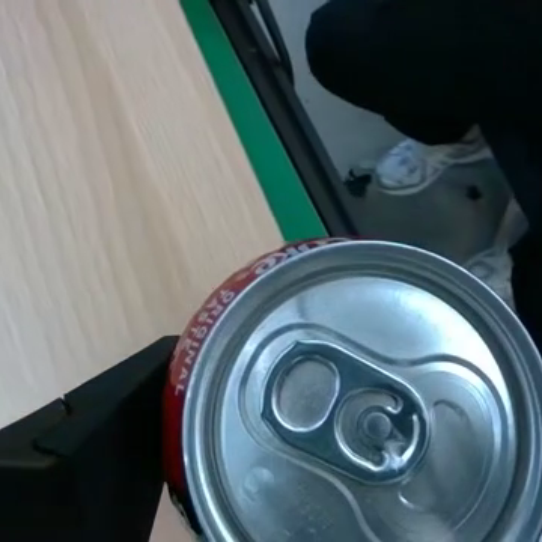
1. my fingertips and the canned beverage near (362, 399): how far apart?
3 centimetres.
